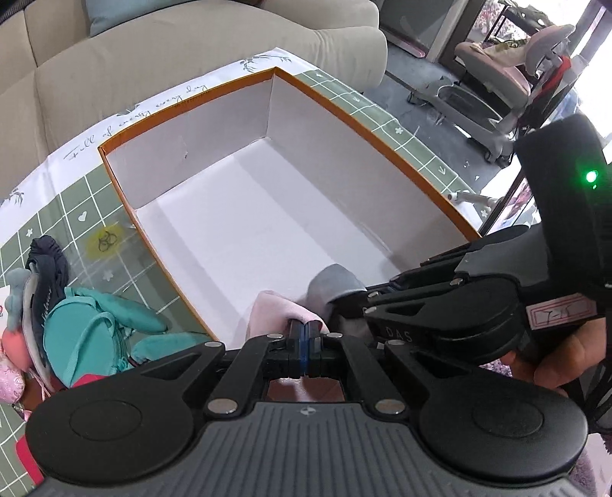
[request] How far is the teal bag at [88, 337] from me, looking through this camera?
[a] 199 mm
[b] 316 mm
[c] 125 mm
[reply] a
[request] Guess how far the beige sofa at [152, 57] is from the lens.
[a] 432 mm
[b] 208 mm
[reply] a
[request] Please compare the grey cloth at [332, 285] and the open orange-rimmed box at [220, 124] and say which is nearer to the camera.
[a] the open orange-rimmed box
[b] the grey cloth
[reply] b
[request] The point at [167, 301] is less than 540 mm from camera, true?
[a] Yes
[b] No
[reply] a
[request] Tell me the distance from the viewpoint to the point at [342, 263].
[a] 663 mm
[b] 309 mm
[c] 1419 mm
[d] 3040 mm
[reply] b
[request] what is distance of the point at [515, 132] to the camera
[a] 1024 mm
[b] 2327 mm
[c] 1544 mm
[reply] a
[request] Need depth of the point at [244, 107] from the camera.
[a] 134 mm
[b] 293 mm
[c] 61 mm
[reply] b
[request] What depth does the camera see the point at [267, 273] at?
[a] 140 mm
[b] 600 mm
[c] 290 mm
[reply] c
